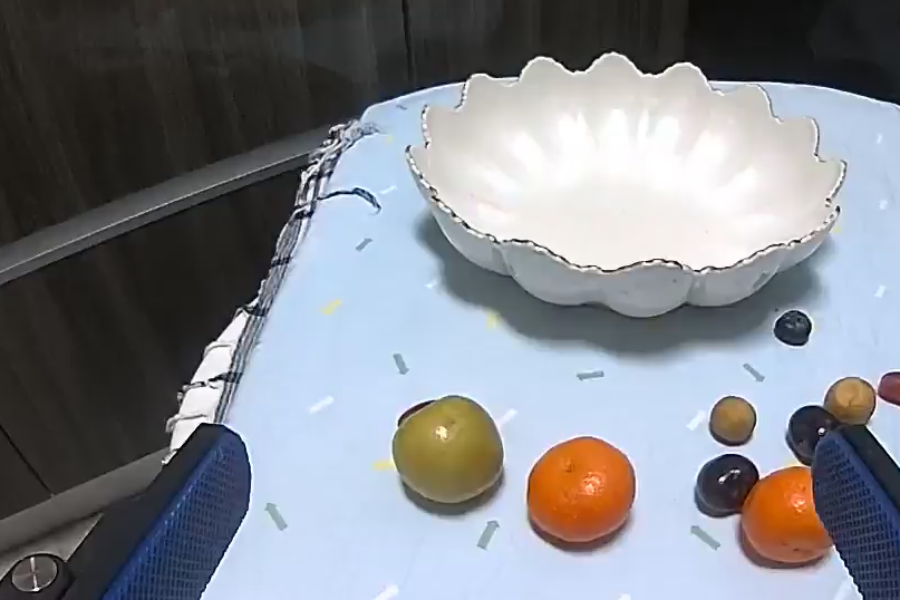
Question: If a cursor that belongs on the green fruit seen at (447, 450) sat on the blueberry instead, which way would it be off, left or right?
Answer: right

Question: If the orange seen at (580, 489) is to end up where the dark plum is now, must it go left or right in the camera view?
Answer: right

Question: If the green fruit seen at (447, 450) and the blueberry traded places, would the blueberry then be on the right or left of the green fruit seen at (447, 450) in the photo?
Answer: left

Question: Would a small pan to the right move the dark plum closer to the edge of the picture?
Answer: no

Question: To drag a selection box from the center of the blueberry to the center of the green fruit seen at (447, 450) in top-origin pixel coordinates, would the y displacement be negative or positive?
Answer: positive

